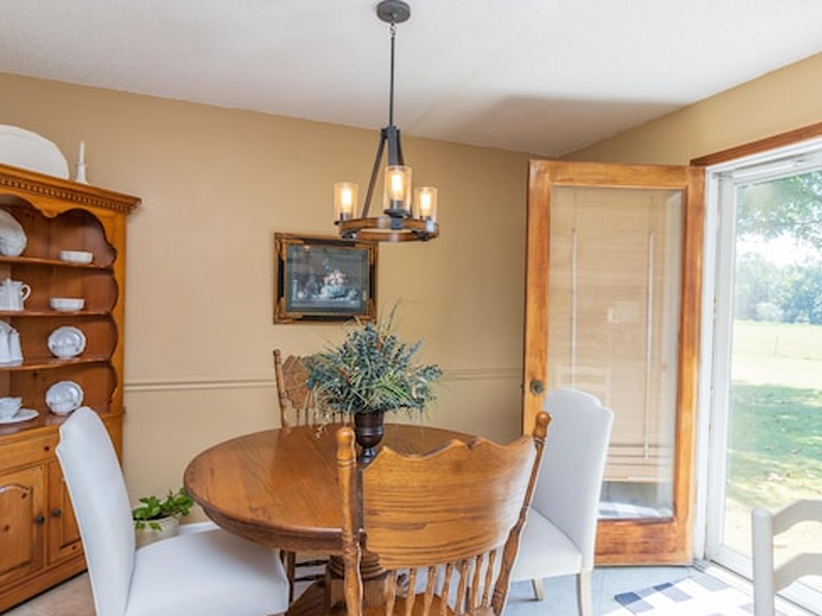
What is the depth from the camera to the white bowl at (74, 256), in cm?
274.0
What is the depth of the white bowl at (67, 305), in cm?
272.9
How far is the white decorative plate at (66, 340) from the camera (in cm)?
285.9
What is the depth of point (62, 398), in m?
2.801
